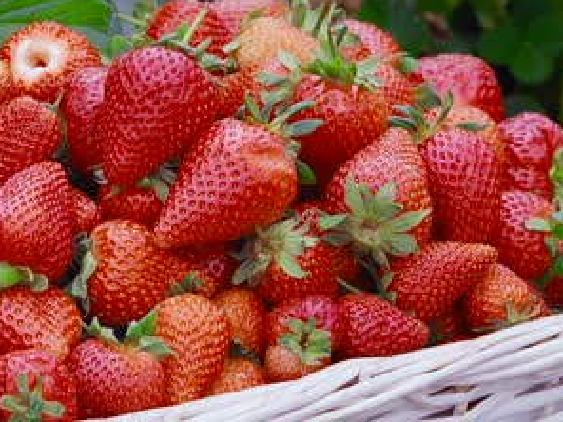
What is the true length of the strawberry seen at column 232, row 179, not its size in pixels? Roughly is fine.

0.05 m

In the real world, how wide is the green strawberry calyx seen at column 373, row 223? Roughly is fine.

0.02 m

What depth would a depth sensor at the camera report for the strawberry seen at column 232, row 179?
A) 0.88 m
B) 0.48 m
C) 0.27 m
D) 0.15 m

B

